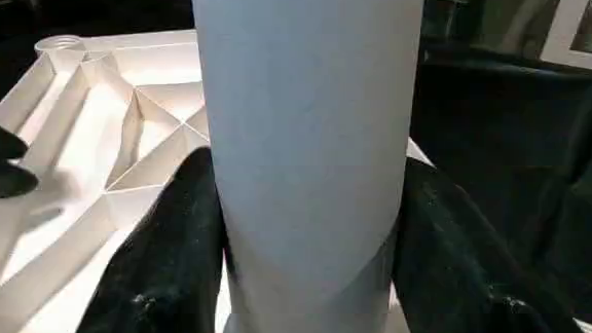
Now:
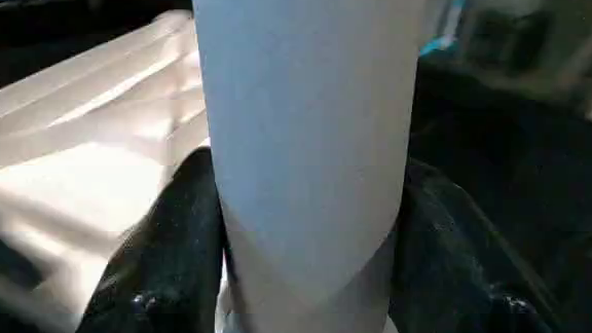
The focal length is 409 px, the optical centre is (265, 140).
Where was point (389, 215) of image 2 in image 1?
on the gripper
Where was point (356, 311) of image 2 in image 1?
on the gripper
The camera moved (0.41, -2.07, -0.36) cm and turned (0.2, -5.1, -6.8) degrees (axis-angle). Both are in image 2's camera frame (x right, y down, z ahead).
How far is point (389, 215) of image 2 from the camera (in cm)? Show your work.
Same point in image 1: it moves with the camera, so can't triangulate
Estimated depth ≈ 6.9 cm
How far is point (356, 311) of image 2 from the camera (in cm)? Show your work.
Same point in image 1: it moves with the camera, so can't triangulate
Estimated depth ≈ 7.4 cm
